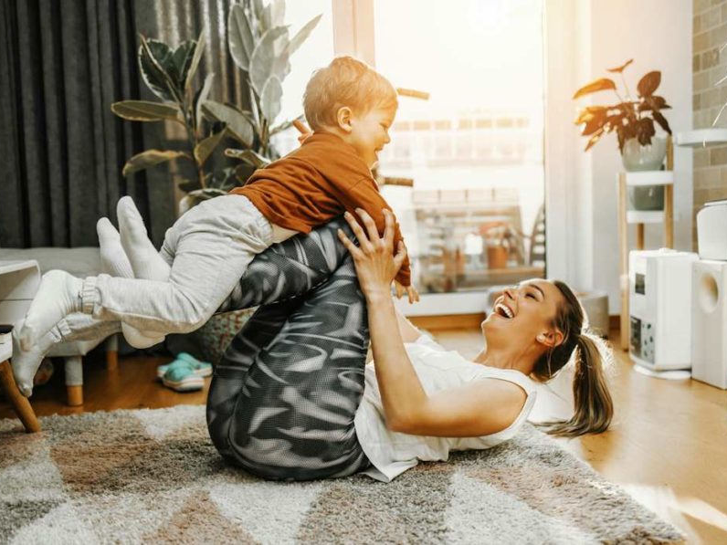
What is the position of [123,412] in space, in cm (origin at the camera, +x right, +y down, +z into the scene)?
(-75, 44, 211)

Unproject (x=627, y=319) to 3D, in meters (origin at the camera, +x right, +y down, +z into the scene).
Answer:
(1.15, 0.21, 2.94)

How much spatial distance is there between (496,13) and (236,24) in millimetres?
1571

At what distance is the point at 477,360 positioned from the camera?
177 cm

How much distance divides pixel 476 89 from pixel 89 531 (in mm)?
3188

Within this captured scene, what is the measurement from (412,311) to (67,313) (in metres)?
2.63

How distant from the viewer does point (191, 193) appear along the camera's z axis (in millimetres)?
2796

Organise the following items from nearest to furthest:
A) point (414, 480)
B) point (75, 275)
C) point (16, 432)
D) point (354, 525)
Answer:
point (354, 525) < point (414, 480) < point (16, 432) < point (75, 275)

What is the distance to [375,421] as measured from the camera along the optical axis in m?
1.48

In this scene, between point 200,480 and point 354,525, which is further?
point 200,480

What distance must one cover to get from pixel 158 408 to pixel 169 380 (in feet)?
1.09

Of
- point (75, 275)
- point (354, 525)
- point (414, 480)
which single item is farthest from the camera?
point (75, 275)

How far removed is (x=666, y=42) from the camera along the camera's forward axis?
3389 millimetres

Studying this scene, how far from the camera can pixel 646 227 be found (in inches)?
134

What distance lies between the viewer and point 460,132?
3822 millimetres

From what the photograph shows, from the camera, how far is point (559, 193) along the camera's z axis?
3.68 m

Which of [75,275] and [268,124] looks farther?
[268,124]

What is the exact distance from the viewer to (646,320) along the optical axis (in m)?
2.62

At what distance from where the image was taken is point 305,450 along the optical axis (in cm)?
138

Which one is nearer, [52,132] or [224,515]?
[224,515]

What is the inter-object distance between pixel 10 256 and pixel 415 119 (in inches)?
86.7

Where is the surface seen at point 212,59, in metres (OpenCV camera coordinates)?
(-0.71, -1.00, 3.16)

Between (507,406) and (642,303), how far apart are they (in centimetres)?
147
